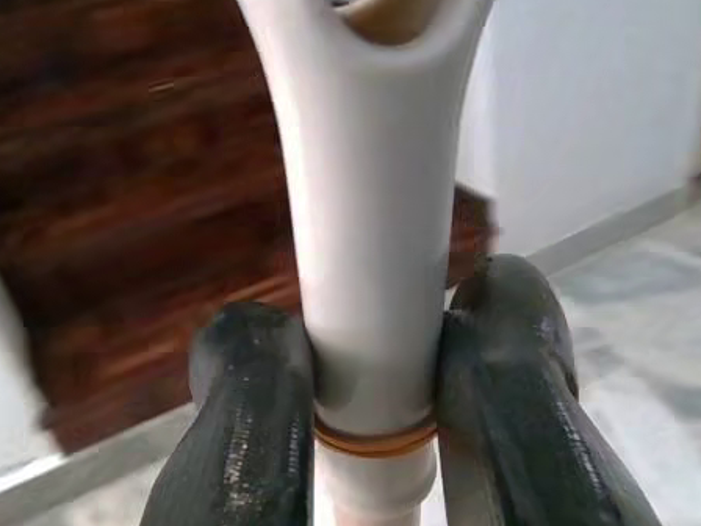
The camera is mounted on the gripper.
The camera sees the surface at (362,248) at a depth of 0.08 m.
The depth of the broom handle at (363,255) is 0.08 m.
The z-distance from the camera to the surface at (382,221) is 0.08 m.
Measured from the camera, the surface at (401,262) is 0.08 m away.
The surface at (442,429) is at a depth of 0.09 m.
